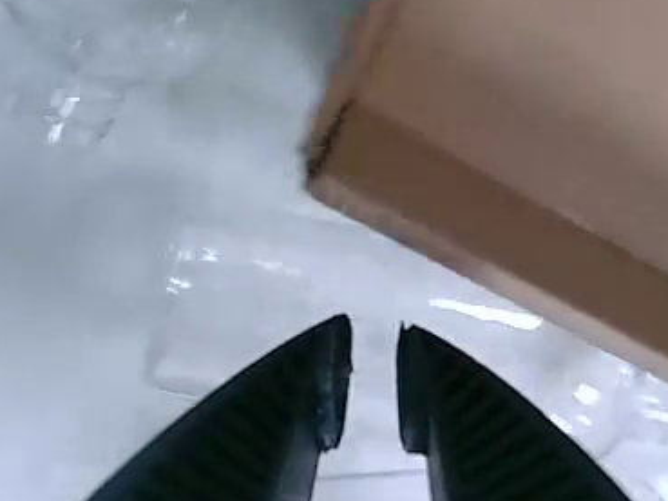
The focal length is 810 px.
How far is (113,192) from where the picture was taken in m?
0.186

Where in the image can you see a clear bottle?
(227, 306)

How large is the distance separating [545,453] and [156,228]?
11.2 centimetres

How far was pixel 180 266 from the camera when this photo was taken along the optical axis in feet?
0.626

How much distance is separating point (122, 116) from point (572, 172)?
0.319 ft

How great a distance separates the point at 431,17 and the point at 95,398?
121 millimetres

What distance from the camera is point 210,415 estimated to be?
114 millimetres

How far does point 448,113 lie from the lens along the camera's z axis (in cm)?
17.2

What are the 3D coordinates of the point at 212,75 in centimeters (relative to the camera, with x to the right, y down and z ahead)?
(-2.5, -3.7, 17.5)

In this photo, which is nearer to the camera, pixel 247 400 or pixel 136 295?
pixel 247 400

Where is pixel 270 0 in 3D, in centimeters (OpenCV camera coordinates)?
(-1.3, -5.0, 16.8)

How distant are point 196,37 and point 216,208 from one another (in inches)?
1.45

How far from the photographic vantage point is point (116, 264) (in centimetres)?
19.2

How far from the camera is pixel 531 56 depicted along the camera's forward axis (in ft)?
0.543

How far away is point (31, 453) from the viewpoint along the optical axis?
213mm

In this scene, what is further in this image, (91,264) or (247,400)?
(91,264)

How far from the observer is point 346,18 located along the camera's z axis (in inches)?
6.60
